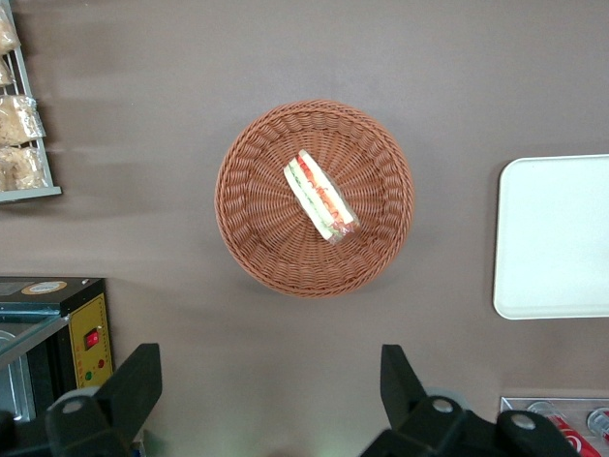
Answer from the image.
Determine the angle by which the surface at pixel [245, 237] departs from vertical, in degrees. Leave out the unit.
37
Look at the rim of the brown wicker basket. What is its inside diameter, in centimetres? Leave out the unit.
27.6
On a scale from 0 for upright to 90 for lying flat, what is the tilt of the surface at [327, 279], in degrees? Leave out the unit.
38
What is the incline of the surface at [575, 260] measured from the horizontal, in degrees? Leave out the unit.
0
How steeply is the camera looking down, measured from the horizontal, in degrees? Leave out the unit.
79
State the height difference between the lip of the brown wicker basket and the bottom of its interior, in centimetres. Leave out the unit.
4.7
